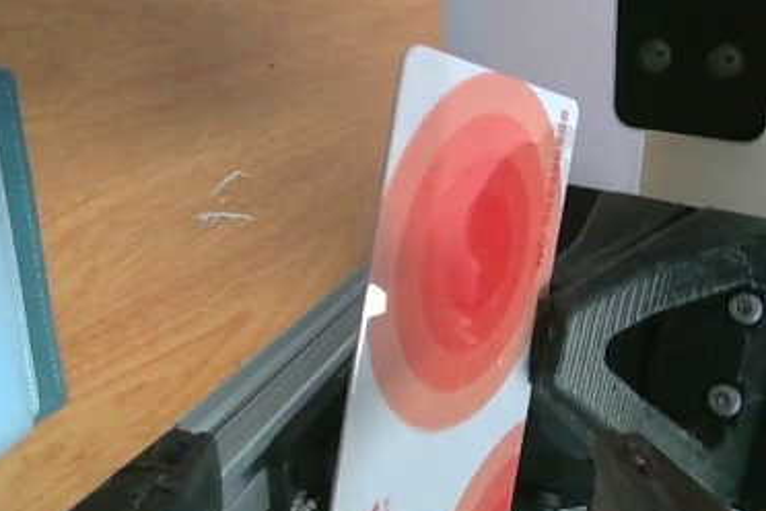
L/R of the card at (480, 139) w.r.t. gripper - Right
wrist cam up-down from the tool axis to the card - Up 0.03 metres
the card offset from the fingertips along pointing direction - 0.03 metres
